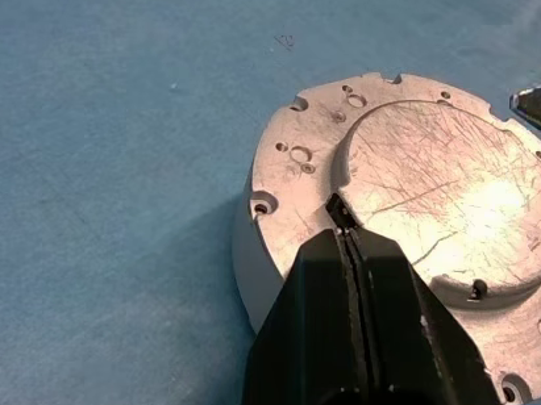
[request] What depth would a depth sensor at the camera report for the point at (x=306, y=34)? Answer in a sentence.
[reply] The depth is 22.4 centimetres.
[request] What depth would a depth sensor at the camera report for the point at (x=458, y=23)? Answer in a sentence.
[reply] The depth is 28.5 centimetres.
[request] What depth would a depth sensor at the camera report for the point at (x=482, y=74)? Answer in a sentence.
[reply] The depth is 25.8 centimetres.
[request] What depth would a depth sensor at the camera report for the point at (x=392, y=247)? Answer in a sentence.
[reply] The depth is 8.5 centimetres.
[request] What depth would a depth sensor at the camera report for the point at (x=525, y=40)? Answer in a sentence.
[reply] The depth is 30.3 centimetres.
